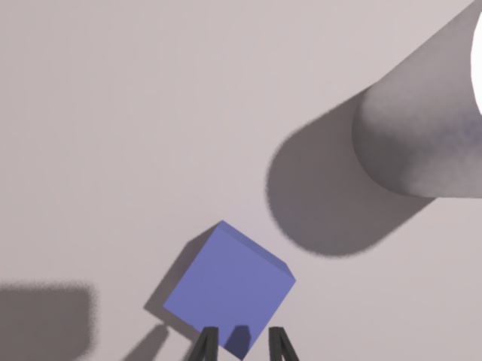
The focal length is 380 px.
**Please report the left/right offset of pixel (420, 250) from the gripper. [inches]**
Roughly 3.8 in right.

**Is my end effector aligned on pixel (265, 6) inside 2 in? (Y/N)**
N.

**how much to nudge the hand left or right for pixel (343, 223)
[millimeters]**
Around 54 mm right.

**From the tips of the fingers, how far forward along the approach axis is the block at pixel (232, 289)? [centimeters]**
Looks like 2.7 cm.

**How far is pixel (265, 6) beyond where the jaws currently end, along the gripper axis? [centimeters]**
Pixel (265, 6) is 12.5 cm ahead.

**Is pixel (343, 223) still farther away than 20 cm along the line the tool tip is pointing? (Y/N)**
N.

